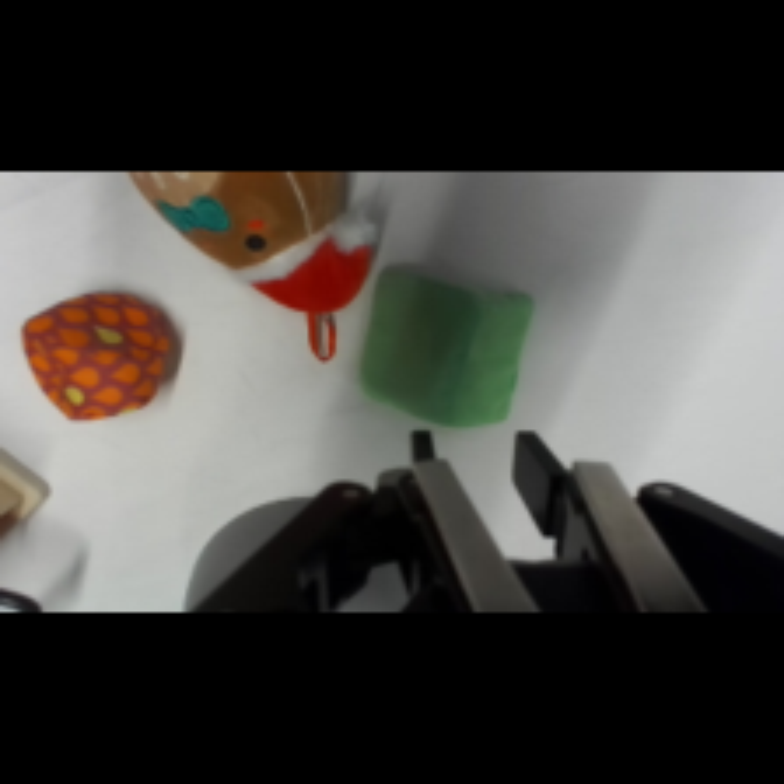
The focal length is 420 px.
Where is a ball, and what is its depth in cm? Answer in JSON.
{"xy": [103, 351], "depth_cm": 21.3}
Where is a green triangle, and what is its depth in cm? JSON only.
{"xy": [446, 344], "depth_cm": 23.0}
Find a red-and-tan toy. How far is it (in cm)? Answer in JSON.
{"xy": [281, 236], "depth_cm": 19.0}
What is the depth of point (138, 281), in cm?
24.9
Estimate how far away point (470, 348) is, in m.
0.228
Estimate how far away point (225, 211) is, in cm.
17.7
